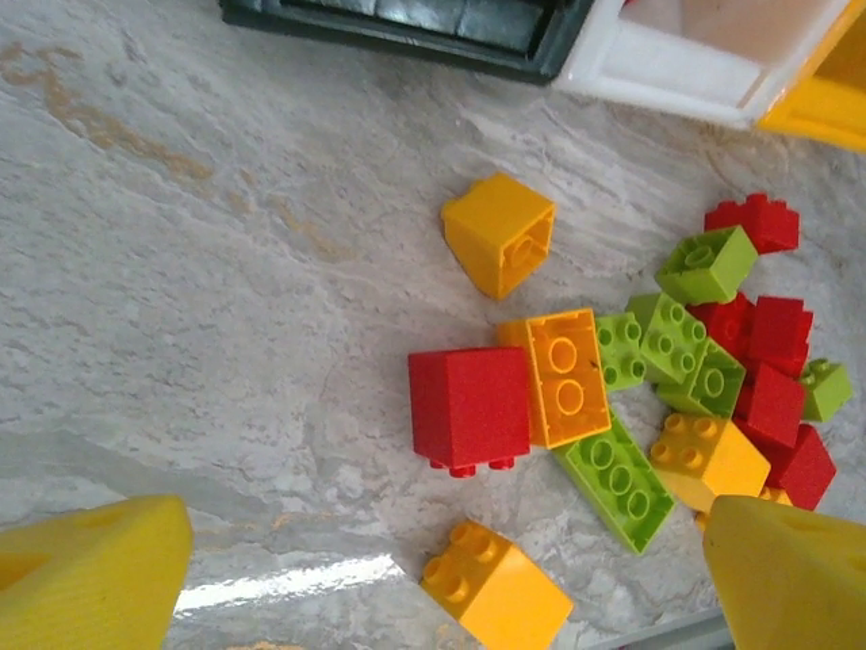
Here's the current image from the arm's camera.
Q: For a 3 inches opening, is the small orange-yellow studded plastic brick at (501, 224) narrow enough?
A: Yes
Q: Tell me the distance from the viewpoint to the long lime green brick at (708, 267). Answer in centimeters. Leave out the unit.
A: 25.0
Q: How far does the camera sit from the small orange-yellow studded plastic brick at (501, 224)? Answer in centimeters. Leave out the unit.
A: 19.4
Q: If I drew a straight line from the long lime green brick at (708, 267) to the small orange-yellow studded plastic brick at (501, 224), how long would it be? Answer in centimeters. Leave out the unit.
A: 11.9
